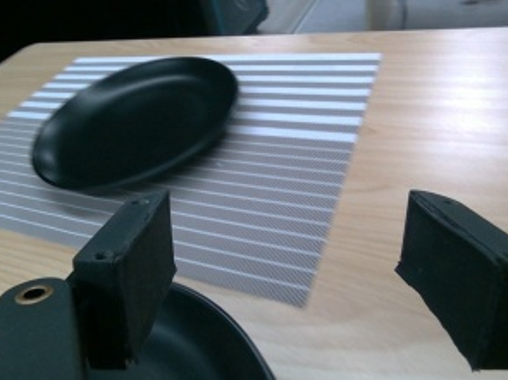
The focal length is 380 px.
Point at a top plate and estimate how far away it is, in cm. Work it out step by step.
Position in the image: (145, 119)
Endpoints: (38, 173), (233, 75)
Apparent span = √((233 − 38)² + (173 − 75)²) = 218 px
Physical span ≈ 20.5 cm
Distance = focal length × physical span / apparent span = 380 × 20.5 / 218 = 35.7 cm
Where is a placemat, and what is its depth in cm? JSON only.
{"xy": [254, 193], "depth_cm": 29.5}
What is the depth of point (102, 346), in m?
0.072
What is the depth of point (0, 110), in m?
0.502
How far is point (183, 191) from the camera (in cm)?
31.3
